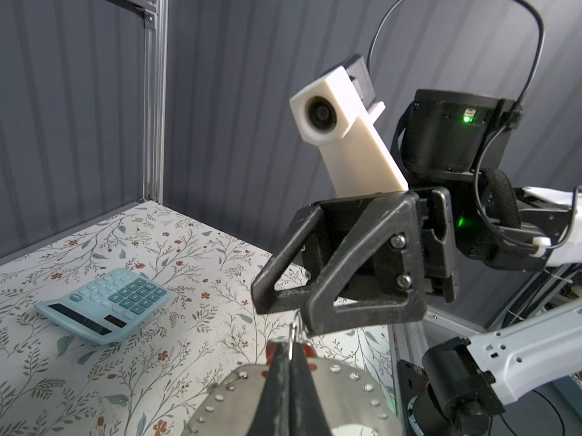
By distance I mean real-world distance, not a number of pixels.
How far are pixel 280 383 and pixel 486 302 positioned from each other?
0.761 m

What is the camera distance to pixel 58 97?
450mm

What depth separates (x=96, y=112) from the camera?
1.722 feet

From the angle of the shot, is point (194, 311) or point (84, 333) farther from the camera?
point (194, 311)

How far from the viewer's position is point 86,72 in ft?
1.578

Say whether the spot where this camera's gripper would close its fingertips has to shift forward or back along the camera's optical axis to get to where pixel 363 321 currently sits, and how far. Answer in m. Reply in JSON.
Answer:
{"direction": "forward", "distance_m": 0.030}

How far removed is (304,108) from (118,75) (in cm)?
60.7

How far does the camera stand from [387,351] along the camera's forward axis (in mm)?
499

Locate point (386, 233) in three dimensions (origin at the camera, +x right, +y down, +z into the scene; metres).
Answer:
(0.050, 0.007, 0.129)

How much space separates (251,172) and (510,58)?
0.563 m

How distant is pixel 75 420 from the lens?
28.5 centimetres

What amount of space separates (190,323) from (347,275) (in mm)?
400

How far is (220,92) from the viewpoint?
0.601 m

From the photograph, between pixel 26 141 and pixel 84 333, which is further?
pixel 26 141

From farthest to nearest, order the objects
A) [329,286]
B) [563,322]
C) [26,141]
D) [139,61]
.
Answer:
[139,61]
[26,141]
[563,322]
[329,286]

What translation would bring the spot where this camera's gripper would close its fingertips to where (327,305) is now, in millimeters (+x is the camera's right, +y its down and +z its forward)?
(19, -14, 16)

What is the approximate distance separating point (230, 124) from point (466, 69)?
20.05 inches

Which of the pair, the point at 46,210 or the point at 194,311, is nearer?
the point at 194,311

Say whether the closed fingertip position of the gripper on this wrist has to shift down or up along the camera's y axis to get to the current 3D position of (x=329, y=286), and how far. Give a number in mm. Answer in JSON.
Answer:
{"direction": "up", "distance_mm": 22}

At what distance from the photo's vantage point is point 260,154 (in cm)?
62.9

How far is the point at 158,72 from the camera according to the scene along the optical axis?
2.003 feet

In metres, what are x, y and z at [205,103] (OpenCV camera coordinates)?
(-0.218, -0.273, 0.621)

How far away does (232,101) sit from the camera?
60.0cm

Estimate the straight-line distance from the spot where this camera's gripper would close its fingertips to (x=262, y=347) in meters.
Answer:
0.375

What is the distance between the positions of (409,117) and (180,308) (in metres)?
0.452

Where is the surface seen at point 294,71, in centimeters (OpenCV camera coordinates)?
(0.8, -30.1, 54.0)

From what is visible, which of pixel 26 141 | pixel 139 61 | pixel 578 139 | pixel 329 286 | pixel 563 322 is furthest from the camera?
pixel 139 61
